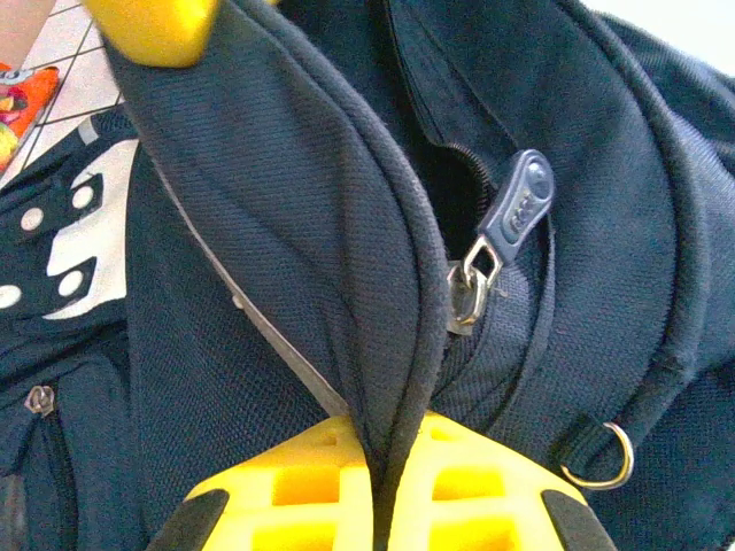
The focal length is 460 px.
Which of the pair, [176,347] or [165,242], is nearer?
[176,347]

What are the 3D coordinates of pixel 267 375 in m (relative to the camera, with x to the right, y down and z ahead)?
(-0.031, 0.031, 0.144)

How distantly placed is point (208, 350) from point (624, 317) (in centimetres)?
12.7

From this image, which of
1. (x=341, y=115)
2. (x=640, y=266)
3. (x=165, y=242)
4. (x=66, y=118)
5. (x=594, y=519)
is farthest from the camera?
(x=66, y=118)

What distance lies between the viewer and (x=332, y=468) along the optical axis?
0.232 ft

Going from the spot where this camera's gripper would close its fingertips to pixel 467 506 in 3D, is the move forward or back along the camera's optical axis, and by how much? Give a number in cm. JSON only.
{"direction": "back", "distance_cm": 3.3}

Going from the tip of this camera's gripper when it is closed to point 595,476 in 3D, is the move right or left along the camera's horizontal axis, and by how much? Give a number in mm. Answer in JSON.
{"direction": "right", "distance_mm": 49}

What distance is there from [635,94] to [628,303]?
2.11 inches

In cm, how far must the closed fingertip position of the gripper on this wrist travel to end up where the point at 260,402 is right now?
5.8

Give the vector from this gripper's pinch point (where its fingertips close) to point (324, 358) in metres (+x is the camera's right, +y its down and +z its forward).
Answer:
(-0.010, -0.018, -0.003)

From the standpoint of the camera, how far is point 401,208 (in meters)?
0.08

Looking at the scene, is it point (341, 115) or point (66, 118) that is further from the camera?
point (66, 118)

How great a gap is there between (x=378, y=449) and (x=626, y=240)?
0.261ft

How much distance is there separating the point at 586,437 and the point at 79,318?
198 mm

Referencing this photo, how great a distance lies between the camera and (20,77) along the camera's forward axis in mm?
461

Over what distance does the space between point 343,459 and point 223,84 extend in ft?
0.24

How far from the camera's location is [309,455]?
0.243 ft

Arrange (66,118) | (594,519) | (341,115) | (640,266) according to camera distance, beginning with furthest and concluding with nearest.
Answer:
(66,118) > (640,266) > (341,115) > (594,519)

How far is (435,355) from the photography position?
0.07 m

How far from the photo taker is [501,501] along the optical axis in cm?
6.2

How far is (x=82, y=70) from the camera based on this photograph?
0.48 m

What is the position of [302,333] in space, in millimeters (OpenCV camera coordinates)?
(-13, 11, 91)

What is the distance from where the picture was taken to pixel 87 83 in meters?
0.47

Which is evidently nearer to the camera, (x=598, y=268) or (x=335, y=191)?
(x=335, y=191)

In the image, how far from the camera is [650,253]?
109mm

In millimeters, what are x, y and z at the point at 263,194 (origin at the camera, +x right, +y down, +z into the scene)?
(-20, -16, 88)

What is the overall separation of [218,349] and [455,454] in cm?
10.4
